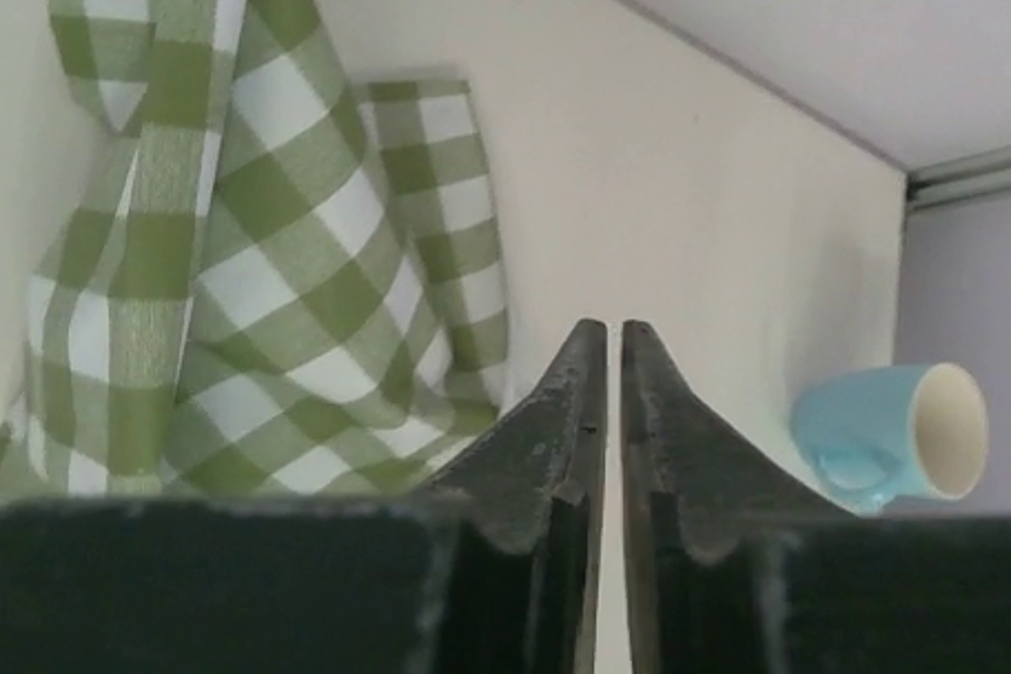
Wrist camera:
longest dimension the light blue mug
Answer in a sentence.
Based on the photo, the length of the light blue mug is estimated at 11.8 cm.
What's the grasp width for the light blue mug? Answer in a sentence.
For the light blue mug, the width is 7.7 cm.
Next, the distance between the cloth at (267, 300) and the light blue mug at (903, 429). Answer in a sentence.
The cloth at (267, 300) and the light blue mug at (903, 429) are 36.2 cm apart.
